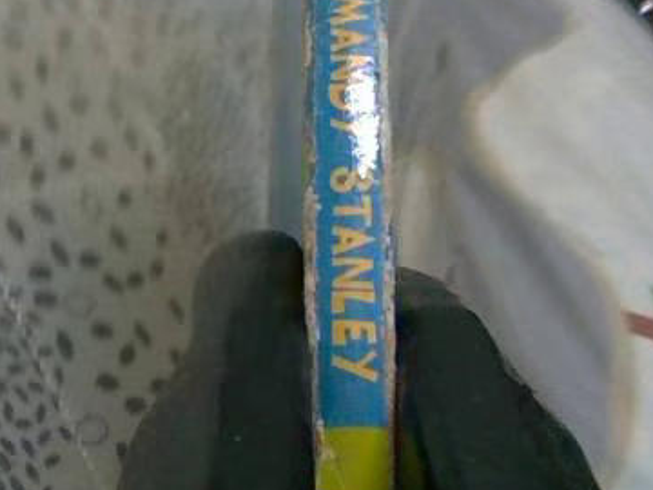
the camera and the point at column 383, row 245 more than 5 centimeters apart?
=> yes
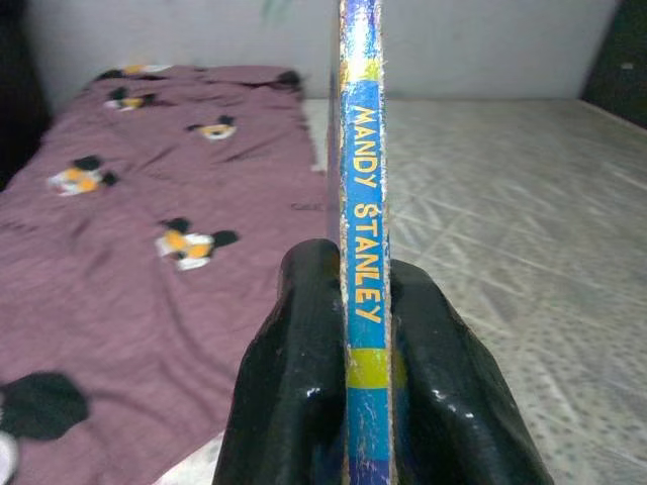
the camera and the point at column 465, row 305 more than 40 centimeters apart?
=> yes
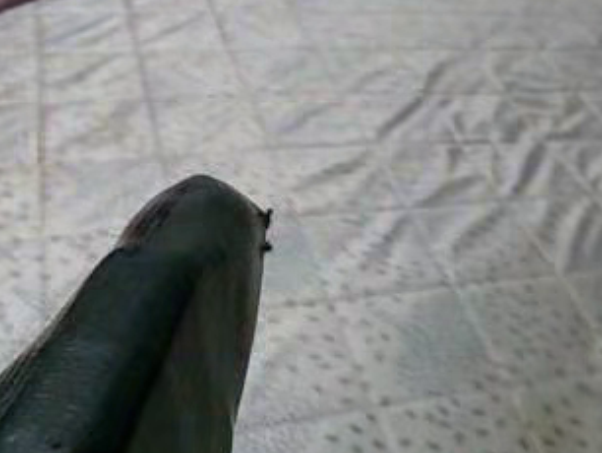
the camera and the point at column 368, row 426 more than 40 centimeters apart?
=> yes
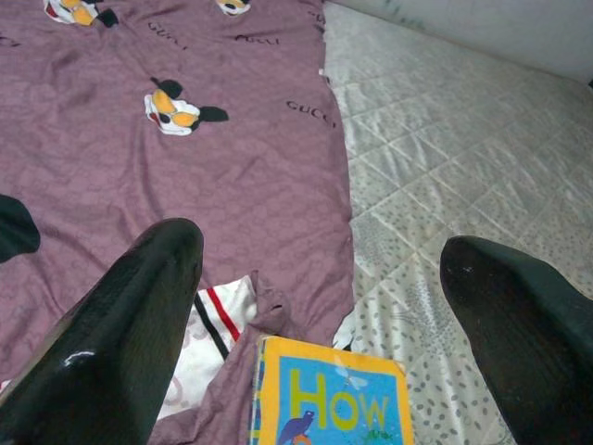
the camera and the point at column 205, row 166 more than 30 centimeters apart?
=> yes
